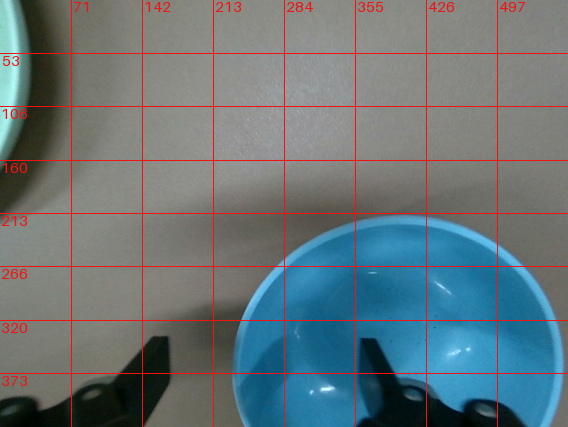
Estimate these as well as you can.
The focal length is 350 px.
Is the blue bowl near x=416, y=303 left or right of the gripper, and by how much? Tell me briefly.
Around 7.8cm to the right.
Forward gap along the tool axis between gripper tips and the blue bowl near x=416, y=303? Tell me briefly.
Around 1.7cm forward.
